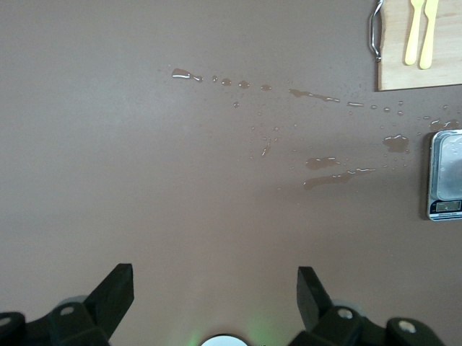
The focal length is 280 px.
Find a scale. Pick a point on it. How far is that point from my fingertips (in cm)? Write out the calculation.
Where the fingertips would meet: pixel (215, 281), depth ≈ 16.4 cm
Scale: pixel (445, 182), depth ≈ 59.5 cm
Ahead = object depth − fingertip depth = 59.5 − 16.4 = 43.1 cm
Right of the fingertips ≈ 46.5 cm
Down from the fingertips ≈ -5.0 cm
Total distance = √(ahead² + right² + down²) = √(43.1² + 46.5² + (-5.0)²) = 63.6 cm
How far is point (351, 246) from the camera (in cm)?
66.4
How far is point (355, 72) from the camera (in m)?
0.583
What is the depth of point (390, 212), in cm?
64.8
